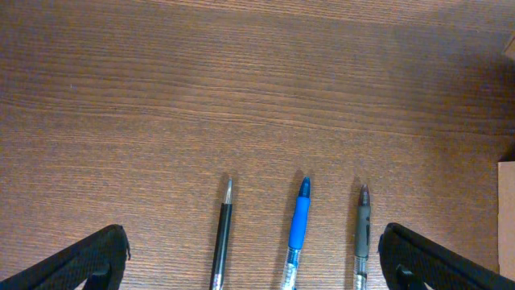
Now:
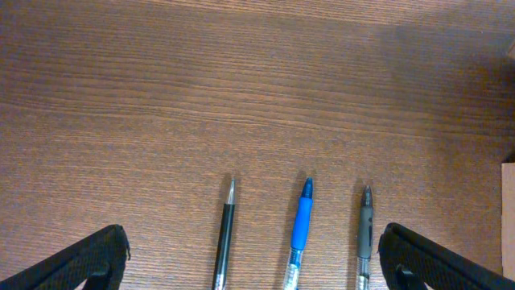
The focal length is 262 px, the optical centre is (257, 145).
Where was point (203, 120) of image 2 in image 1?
[201, 119]
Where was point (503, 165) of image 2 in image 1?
[499, 164]
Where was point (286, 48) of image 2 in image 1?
[283, 47]
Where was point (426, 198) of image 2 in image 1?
[424, 197]
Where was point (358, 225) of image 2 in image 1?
[355, 224]
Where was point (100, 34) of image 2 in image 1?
[97, 33]
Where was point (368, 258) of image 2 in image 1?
[365, 257]
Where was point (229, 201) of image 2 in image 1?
[227, 201]
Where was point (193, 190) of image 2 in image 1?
[190, 190]
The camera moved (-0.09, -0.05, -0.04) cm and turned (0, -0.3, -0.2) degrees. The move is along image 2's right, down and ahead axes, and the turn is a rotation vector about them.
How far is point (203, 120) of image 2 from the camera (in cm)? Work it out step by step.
Match in image 1: (201, 119)
Lens distortion: small
With the camera's turn undone = (201, 119) rotated by (0, 0.3, 0.2) degrees = (203, 119)
Disparity in y = 119 − 120 = -1 px, too small to triangulate
Estimated depth ≈ 22.7 cm
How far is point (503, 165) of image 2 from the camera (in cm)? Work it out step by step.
Match in image 1: (499, 164)
Lens distortion: small
With the camera's turn undone = (499, 164) rotated by (0, 0.3, 0.2) degrees = (501, 165)
Disparity in x = 501 − 503 = -2 px, too small to triangulate
Estimated depth ≈ 22.9 cm
